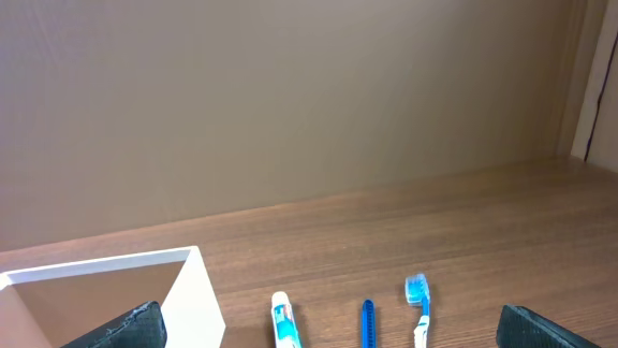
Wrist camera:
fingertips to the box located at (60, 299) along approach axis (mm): 183
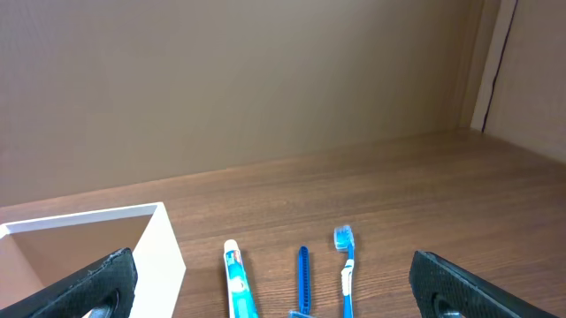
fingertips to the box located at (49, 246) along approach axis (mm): 183
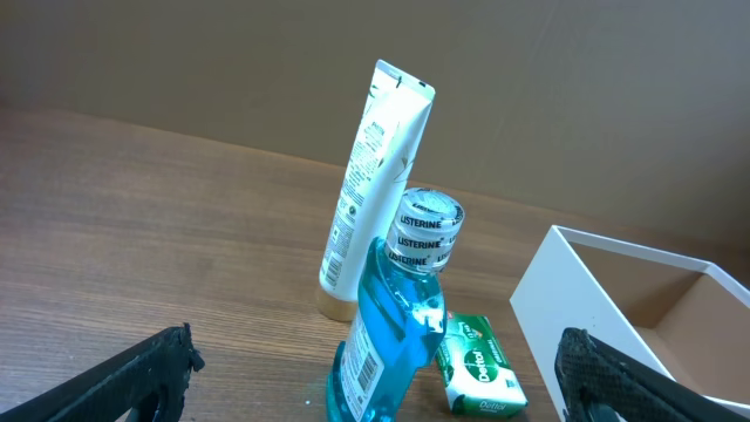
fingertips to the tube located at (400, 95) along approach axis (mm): 193
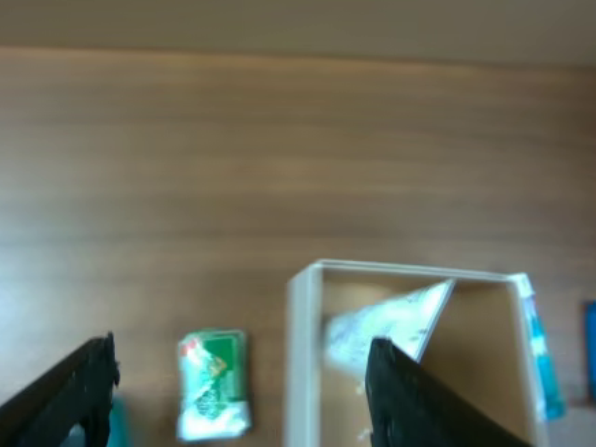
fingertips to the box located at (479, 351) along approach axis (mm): 255
